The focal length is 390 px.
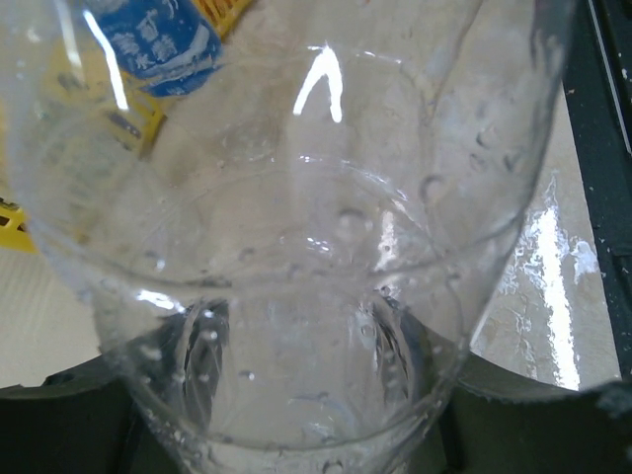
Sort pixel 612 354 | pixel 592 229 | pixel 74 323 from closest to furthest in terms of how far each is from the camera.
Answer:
pixel 612 354
pixel 592 229
pixel 74 323

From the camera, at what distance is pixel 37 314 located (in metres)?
0.362

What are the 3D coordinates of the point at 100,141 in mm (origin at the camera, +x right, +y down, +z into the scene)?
(-291, -129, 500)

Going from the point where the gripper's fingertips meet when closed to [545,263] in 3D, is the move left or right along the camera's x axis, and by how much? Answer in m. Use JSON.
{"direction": "right", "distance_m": 0.145}

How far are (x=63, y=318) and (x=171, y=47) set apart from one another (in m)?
0.265

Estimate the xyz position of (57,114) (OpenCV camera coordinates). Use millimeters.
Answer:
(-332, -158, 477)

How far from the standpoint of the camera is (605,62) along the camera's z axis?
26.9 cm

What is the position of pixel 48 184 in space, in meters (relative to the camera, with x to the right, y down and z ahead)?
(-0.354, -0.073, 0.493)

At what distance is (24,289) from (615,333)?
491 millimetres

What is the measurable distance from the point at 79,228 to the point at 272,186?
25.6 centimetres

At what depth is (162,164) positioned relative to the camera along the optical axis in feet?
1.683

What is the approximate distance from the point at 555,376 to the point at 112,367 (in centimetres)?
22.2

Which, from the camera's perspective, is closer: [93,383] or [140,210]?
[93,383]

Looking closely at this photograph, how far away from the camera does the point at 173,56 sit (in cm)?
23.3

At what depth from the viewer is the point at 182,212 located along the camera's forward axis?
1.585 feet

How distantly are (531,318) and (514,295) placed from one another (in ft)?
0.052

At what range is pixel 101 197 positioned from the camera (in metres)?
0.501

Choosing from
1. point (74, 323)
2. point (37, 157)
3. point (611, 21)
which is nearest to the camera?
point (611, 21)

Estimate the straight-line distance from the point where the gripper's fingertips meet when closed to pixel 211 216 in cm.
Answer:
35.2

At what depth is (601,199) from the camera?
0.776 feet

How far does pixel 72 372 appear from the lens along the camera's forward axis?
0.074 meters

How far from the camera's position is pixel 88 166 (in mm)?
501

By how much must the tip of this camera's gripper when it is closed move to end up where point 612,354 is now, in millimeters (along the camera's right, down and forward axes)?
(166, 37, 58)

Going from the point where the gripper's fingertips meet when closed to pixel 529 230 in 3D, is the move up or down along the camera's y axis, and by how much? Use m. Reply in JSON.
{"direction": "up", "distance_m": 0.031}

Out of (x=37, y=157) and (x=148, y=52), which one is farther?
(x=37, y=157)

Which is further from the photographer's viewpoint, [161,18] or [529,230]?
[529,230]
